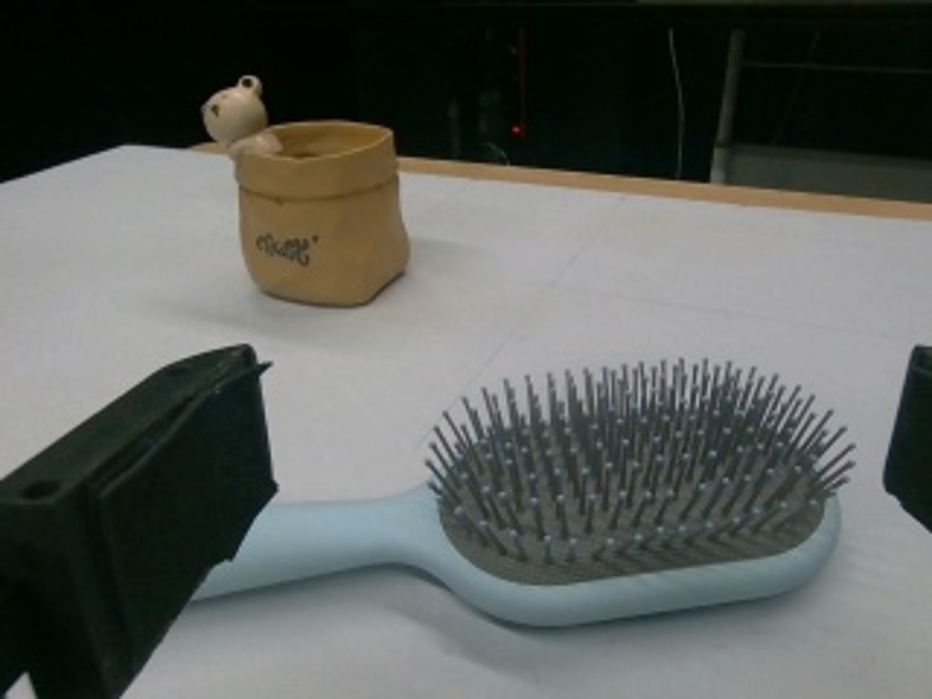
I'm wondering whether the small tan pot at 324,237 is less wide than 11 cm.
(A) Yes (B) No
(A)
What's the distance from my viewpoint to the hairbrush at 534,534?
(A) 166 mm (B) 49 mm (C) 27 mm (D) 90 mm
(A)
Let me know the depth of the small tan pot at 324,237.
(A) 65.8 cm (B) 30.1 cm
(B)
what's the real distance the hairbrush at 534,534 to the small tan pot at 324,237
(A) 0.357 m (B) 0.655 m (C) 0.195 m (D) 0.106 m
(C)
